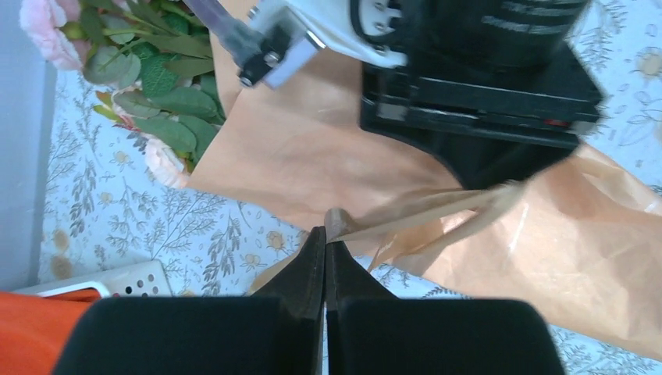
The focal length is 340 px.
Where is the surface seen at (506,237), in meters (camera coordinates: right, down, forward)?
(0.126, 0.034, 0.242)

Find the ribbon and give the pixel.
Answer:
[436, 207]

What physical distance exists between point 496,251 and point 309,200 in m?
0.151

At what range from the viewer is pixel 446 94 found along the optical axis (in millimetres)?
124

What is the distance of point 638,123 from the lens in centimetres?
24.5

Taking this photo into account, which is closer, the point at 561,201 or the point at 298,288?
the point at 298,288

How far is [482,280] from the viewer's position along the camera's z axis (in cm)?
25.8

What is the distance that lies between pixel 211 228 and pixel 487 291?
0.275 metres

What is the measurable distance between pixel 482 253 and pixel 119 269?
0.356 m

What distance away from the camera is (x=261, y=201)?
305 millimetres

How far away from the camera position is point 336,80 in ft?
0.757

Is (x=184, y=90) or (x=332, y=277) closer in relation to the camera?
(x=332, y=277)

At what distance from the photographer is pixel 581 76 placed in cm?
13.3

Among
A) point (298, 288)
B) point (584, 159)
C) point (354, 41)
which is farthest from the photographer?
point (584, 159)

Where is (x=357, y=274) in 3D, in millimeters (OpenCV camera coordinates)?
(7, 23, 92)

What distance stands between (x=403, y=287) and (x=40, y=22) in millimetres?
353

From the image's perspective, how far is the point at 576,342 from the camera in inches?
11.09

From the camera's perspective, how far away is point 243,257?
1.179 ft
